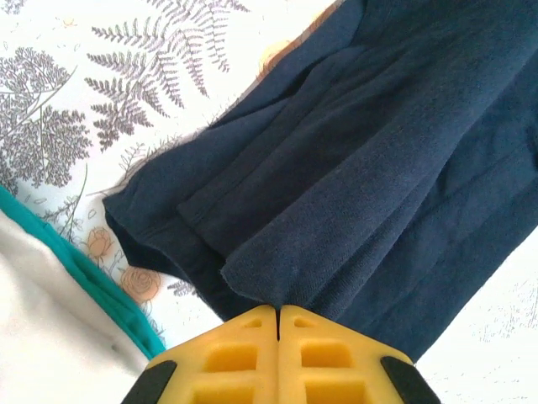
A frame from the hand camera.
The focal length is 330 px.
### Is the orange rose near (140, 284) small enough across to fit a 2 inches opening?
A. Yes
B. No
A. Yes

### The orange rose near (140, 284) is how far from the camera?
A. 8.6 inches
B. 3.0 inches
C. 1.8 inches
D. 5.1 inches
A. 8.6 inches

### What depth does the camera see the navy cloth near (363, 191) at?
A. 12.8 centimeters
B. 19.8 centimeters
A. 12.8 centimeters

